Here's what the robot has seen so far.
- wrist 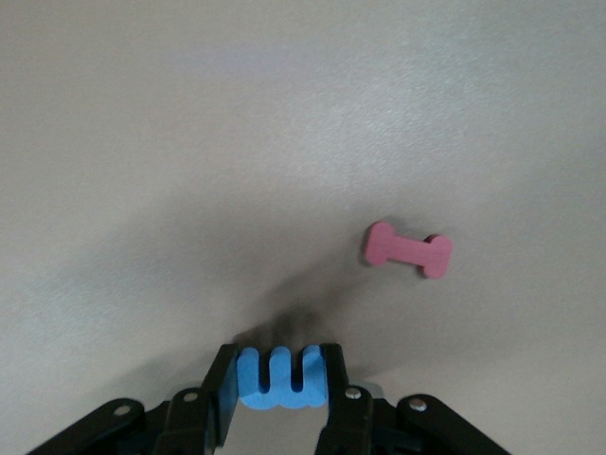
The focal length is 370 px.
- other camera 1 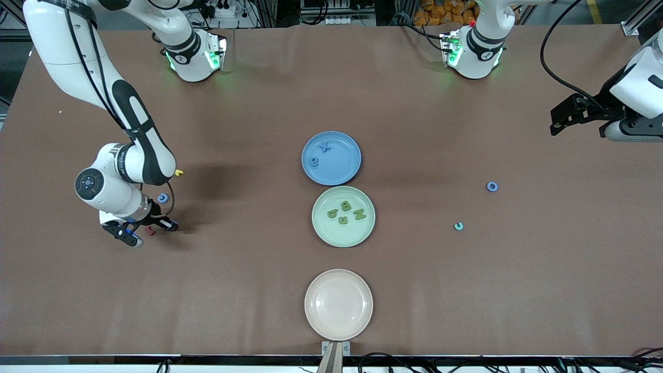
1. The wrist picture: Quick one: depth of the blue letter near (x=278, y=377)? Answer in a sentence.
Looking through the camera, the blue letter near (x=278, y=377) is about 14.4 centimetres away.
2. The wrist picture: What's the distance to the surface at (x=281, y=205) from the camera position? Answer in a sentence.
The surface at (x=281, y=205) is at a depth of 15.1 centimetres.
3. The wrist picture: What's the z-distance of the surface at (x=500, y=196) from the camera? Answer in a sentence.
Measured from the camera, the surface at (x=500, y=196) is 14.7 centimetres away.
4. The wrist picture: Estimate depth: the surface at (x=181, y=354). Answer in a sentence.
Seen from the camera, the surface at (x=181, y=354) lies at a depth of 15.9 centimetres.
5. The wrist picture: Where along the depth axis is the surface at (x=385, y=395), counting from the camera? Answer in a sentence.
The distance from the camera to the surface at (x=385, y=395) is 15.8 centimetres.
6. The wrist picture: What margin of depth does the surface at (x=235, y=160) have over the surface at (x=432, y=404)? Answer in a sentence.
The depth of the surface at (x=235, y=160) exceeds that of the surface at (x=432, y=404) by 4.3 centimetres.
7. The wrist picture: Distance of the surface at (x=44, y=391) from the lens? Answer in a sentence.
Relative to the camera, the surface at (x=44, y=391) sits at a depth of 16.4 centimetres.
